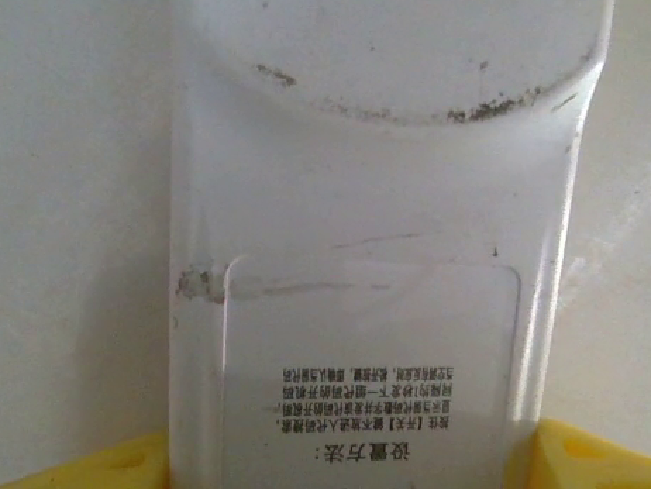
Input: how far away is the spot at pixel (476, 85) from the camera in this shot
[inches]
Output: 2.6 in
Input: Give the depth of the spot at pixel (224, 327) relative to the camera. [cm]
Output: 7.1 cm
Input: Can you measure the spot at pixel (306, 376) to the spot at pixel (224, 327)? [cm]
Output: 1.3 cm
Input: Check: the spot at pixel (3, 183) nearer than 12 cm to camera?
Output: Yes
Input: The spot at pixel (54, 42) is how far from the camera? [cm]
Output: 7.9 cm
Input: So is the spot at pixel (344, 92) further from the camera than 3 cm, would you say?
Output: Yes
